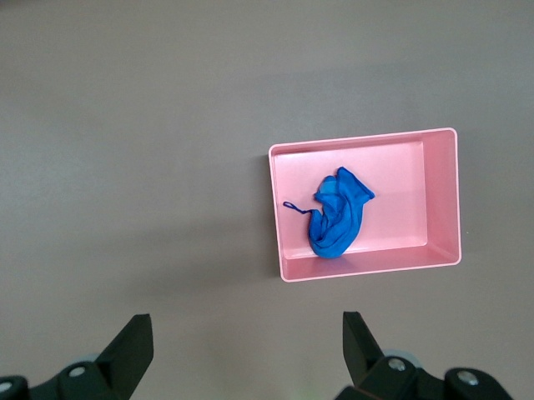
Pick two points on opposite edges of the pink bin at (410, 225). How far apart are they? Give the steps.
Physical span ≈ 33.4 cm
Edge pixels: (275, 213), (458, 196)
Span in the image = sqrt((458 - 275)^2 + (213 - 196)^2) = 184 px
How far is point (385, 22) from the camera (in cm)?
61.6
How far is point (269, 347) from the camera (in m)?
0.699
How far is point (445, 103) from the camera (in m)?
0.635
